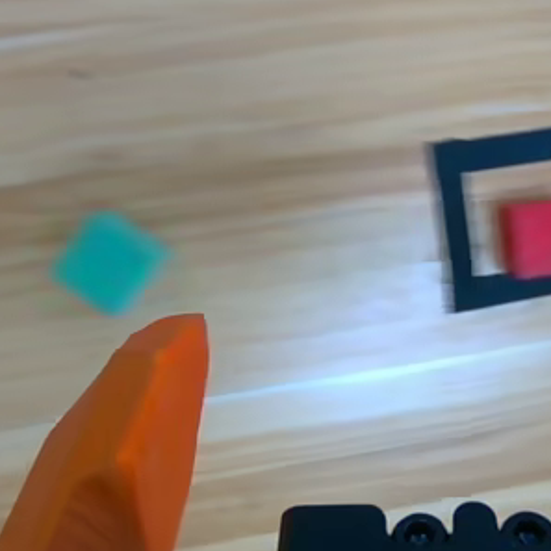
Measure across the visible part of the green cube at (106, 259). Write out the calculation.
Physical size ≈ 4.6 cm
Edges: (72, 235), (146, 288)
Size in the image = sqrt((146 - 72)^2 + (288 - 235)^2) = 91 px
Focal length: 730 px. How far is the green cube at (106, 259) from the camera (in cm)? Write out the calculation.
Distance from the camera = focal length * physical size / size in the image = 730 * 4.6 / 91 = 36.9 cm
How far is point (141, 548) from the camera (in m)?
0.102
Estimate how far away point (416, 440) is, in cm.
45.2
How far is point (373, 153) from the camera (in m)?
0.425
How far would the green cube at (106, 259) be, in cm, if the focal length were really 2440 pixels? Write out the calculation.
Distance from the camera = focal length * physical size / size in the image = 2440 * 4.6 / 91 = 123.3 cm
